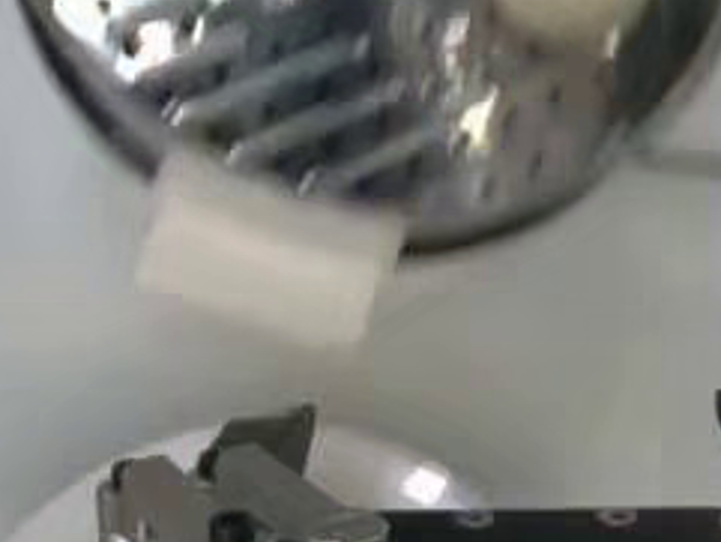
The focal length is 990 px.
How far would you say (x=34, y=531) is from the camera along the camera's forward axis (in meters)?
0.480

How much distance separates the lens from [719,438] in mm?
552

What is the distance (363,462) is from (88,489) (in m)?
0.130

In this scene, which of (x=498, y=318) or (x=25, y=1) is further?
(x=498, y=318)

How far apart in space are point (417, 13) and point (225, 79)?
0.088 m

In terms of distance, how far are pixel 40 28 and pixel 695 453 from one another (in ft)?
1.329

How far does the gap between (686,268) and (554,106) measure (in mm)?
196

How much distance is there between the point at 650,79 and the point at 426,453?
0.789 ft

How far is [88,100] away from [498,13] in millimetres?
177

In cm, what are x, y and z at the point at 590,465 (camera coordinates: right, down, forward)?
(12.8, 10.6, 54.1)

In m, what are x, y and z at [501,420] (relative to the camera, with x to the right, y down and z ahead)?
(0.078, 0.081, 0.540)

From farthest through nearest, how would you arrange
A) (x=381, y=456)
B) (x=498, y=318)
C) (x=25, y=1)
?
(x=498, y=318)
(x=381, y=456)
(x=25, y=1)

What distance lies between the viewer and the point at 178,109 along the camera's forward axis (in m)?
0.399

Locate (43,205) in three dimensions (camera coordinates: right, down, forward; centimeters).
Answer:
(-16.2, -3.5, 53.3)

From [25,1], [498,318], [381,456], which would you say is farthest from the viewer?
[498,318]

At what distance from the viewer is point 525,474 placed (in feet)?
1.759

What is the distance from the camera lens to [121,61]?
399mm

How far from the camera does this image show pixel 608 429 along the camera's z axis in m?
0.546

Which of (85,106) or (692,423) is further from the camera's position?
(692,423)

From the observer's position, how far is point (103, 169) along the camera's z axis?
1.774 ft

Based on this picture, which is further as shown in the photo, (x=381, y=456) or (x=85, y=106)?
(x=381, y=456)

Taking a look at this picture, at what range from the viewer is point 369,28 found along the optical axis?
1.373 feet

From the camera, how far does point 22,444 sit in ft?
1.667
